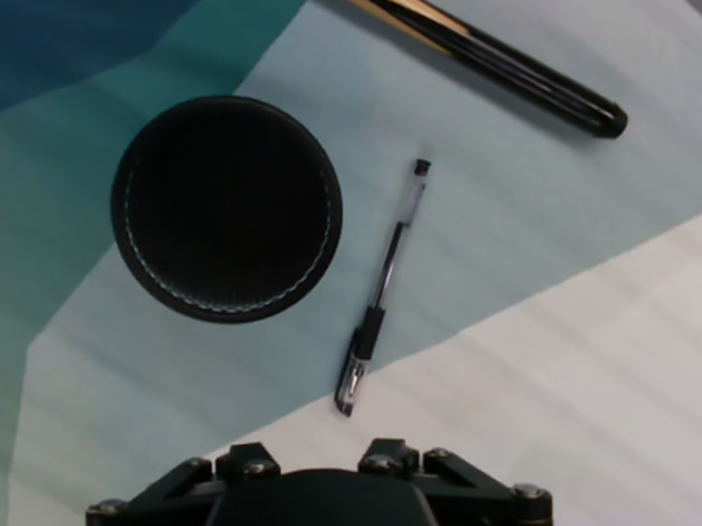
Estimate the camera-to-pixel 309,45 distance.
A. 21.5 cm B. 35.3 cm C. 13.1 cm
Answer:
B
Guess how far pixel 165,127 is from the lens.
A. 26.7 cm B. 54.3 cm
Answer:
A
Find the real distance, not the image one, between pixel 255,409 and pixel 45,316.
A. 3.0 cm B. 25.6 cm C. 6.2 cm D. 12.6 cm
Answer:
D
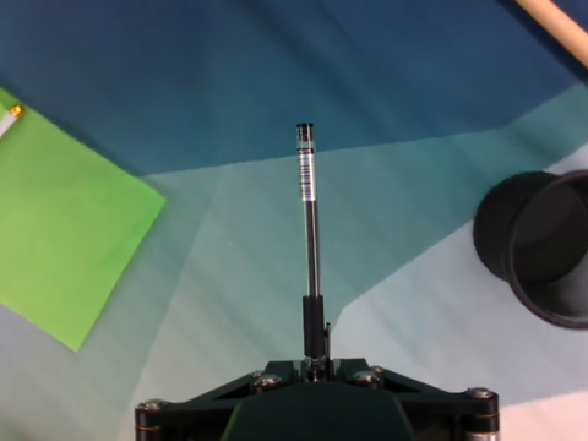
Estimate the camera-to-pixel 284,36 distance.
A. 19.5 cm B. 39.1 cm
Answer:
B
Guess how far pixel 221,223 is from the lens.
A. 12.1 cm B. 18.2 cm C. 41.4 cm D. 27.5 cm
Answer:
C
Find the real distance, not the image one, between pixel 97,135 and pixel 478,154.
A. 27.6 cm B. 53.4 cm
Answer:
A
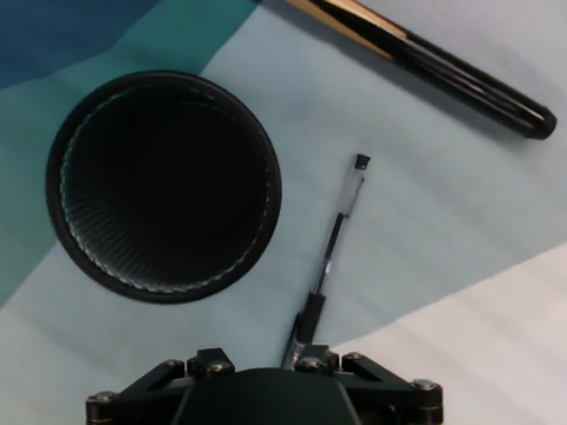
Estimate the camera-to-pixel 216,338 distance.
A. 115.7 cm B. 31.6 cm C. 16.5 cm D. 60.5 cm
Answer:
B
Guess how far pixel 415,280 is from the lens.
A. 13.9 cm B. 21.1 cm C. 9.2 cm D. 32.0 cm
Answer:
D
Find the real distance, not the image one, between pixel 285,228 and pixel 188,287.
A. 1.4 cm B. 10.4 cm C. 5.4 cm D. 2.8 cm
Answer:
B
